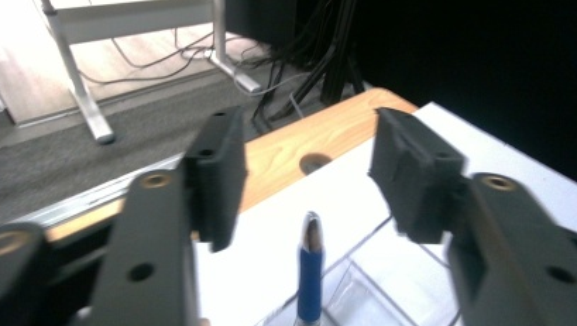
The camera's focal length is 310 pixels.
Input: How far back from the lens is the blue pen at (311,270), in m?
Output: 0.135 metres
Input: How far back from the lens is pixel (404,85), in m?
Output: 1.311 metres
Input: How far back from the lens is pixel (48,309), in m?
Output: 0.064 metres
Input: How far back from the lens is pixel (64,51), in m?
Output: 1.230 metres
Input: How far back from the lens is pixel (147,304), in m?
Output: 0.048 metres
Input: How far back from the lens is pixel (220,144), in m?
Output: 0.091 metres
